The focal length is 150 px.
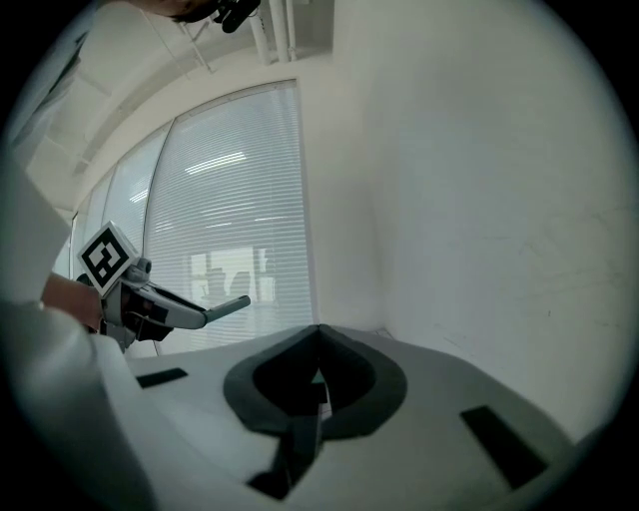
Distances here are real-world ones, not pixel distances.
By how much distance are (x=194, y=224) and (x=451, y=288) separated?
99.7 centimetres

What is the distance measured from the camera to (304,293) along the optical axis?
59.7 centimetres

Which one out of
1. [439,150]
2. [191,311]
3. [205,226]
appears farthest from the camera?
[205,226]

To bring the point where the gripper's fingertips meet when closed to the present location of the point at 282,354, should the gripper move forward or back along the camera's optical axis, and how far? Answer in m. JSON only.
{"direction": "back", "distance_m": 0.038}

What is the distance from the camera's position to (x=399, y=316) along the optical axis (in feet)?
1.435

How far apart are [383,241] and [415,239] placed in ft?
0.658

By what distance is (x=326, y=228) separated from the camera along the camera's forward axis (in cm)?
59.8

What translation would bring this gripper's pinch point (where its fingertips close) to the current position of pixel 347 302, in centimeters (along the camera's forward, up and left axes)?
(46.2, -13.9, -11.7)

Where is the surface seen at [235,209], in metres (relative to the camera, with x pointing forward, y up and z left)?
(0.633, 0.209, 0.394)

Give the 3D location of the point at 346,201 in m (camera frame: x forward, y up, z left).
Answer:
(0.603, 0.220, -0.113)

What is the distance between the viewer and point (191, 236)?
0.626 m

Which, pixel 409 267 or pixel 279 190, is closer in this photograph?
pixel 409 267

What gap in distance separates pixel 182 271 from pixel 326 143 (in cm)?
97.2

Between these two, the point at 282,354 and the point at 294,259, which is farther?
the point at 294,259

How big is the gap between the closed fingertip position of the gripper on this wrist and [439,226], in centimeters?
30.0

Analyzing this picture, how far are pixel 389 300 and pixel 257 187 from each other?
744 millimetres

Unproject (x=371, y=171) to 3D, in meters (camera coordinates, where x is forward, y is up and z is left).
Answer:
(0.552, 0.338, -0.212)

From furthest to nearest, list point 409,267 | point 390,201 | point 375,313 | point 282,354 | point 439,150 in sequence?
point 375,313 > point 390,201 > point 409,267 > point 439,150 > point 282,354

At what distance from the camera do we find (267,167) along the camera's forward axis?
0.645m

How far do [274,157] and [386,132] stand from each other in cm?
52.3

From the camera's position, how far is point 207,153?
0.661m

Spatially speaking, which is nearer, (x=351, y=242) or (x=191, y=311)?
(x=191, y=311)

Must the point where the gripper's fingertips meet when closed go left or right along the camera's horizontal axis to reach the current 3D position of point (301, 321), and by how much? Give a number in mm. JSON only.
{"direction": "left", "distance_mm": 71}

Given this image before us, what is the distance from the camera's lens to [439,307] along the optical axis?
10.07 inches

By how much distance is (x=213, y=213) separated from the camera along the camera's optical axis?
0.633 meters

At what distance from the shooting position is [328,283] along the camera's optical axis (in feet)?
1.899

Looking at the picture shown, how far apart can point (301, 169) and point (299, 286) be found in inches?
20.45
